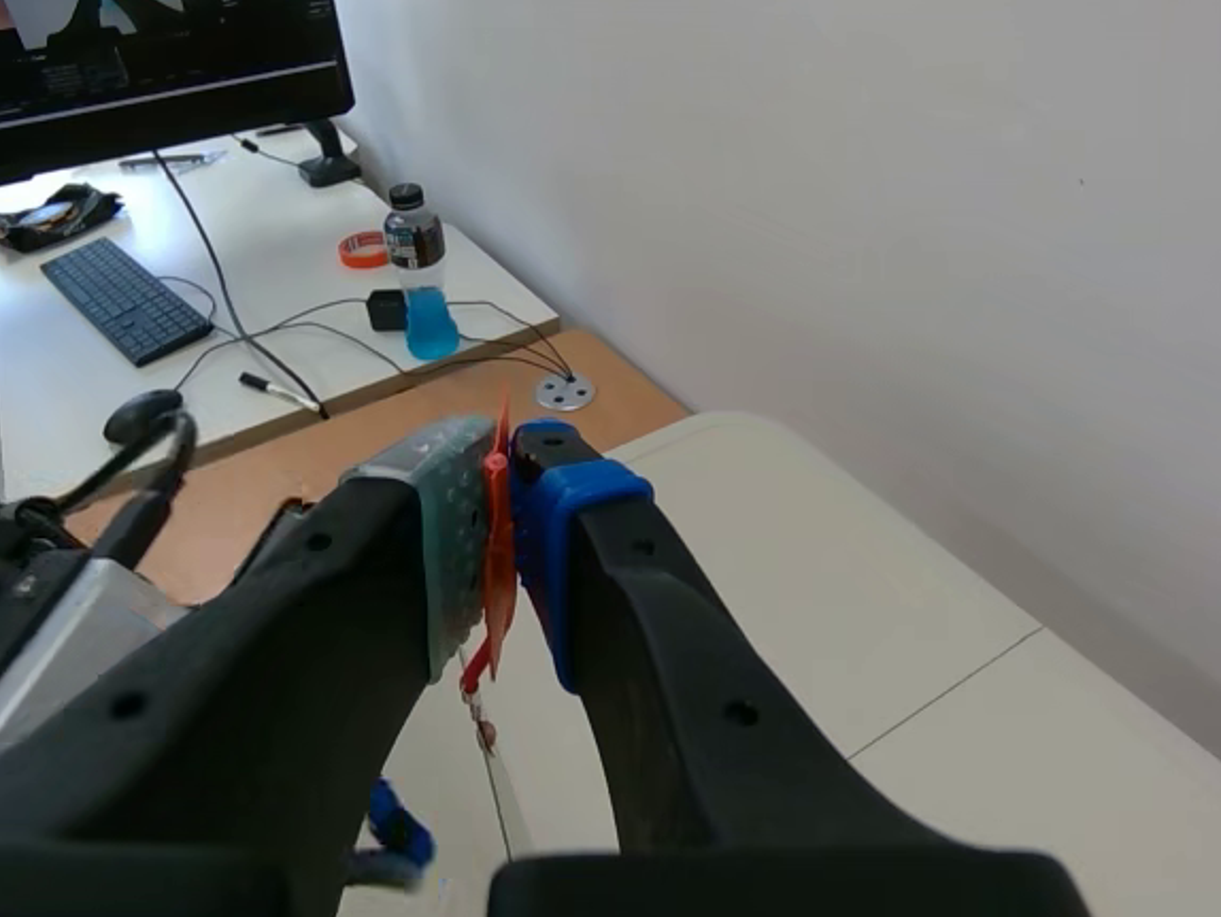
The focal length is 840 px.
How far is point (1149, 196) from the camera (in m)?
0.475
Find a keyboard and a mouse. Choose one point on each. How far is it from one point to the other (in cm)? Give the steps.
Keyboard: at (118, 296), depth ≈ 120.9 cm
Mouse: at (132, 420), depth ≈ 97.0 cm
Difference in the image plane ≈ 24.0 cm
Depth difference = 120.9 - 97.0 = 23.9 cm
Total distance = √(difference in the image plane² + depth difference²) = √(24.0² + 23.9²) = 33.9 cm
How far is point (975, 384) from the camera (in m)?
0.629
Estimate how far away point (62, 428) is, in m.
0.995
